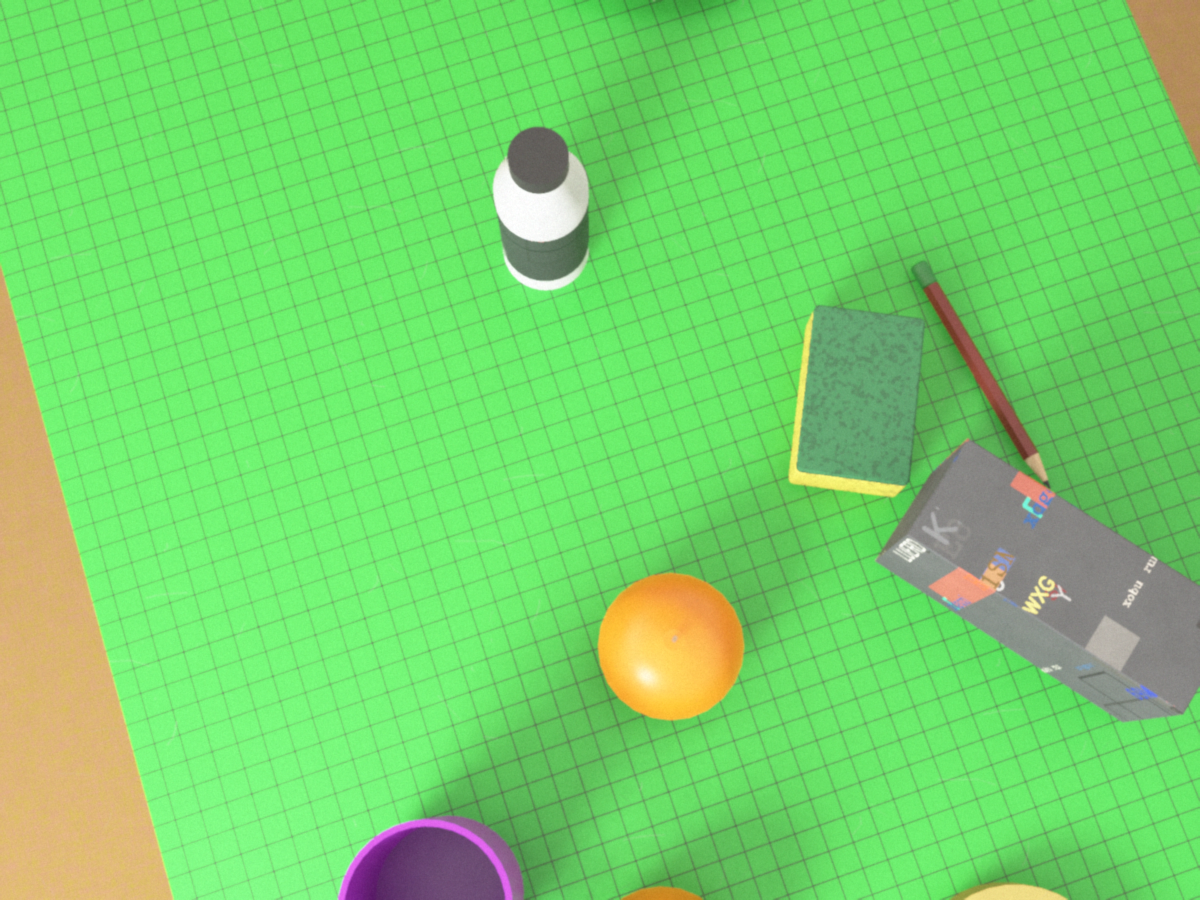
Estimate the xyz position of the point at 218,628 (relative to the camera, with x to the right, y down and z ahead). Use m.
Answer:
(-0.206, 0.096, 0.855)

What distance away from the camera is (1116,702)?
81.5 cm

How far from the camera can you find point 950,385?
2.903 ft

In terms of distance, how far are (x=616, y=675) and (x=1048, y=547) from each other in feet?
0.728

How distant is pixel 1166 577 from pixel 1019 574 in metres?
0.071

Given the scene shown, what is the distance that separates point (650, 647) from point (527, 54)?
36.3cm

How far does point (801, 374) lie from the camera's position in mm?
878

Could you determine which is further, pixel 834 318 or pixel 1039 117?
pixel 1039 117

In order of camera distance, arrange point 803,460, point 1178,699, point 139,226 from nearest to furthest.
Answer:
point 1178,699 < point 803,460 < point 139,226

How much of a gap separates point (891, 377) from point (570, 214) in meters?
0.194

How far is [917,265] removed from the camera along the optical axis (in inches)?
35.02

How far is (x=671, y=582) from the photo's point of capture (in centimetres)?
80.4

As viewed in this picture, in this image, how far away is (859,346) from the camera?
0.850 m

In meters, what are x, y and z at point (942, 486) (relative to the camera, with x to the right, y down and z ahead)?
(0.168, 0.018, 0.780)

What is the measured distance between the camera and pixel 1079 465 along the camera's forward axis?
87.6 cm

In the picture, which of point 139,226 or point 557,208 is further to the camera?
point 139,226

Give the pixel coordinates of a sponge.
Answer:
(857,401)

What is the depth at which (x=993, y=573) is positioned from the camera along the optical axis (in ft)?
2.530

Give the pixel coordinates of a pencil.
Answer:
(979, 368)
